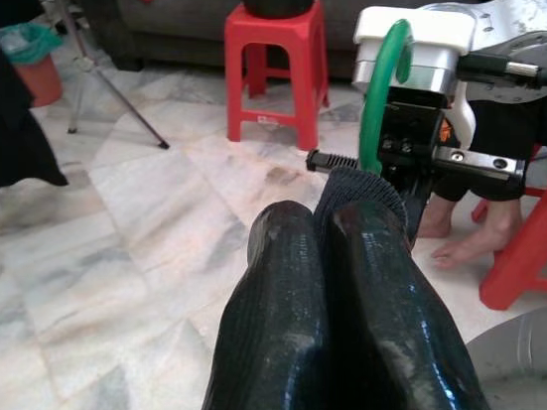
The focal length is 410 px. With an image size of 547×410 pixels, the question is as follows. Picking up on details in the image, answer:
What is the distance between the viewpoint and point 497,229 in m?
0.898

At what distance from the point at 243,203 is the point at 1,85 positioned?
0.679 meters

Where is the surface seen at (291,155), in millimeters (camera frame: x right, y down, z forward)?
(64, -178, 1421)

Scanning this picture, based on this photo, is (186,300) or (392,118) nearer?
(392,118)

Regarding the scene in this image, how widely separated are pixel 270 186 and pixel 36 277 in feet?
2.340

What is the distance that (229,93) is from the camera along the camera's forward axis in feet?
4.570

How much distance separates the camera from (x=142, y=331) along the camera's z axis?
3.270ft

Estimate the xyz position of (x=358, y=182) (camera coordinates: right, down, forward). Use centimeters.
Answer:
(2.1, -0.6, 9.8)

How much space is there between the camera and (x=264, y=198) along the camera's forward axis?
1278 mm

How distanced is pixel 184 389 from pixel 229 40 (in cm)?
101.4

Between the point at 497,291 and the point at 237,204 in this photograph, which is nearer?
the point at 497,291

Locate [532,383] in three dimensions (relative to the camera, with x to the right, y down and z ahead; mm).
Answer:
(218, 151, 330)

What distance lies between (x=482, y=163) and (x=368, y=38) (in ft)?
0.306

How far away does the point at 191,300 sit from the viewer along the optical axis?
1.044 metres

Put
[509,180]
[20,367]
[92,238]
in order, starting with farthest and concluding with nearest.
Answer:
[92,238], [20,367], [509,180]

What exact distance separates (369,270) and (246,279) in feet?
0.068

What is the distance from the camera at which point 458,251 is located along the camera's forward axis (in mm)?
989

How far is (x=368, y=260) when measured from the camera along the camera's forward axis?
0.066 meters

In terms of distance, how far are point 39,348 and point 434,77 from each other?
1092 mm

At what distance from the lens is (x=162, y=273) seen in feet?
3.619

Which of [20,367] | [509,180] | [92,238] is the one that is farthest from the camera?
[92,238]

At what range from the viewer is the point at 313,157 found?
0.300 meters

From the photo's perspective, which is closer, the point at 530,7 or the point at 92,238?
the point at 530,7
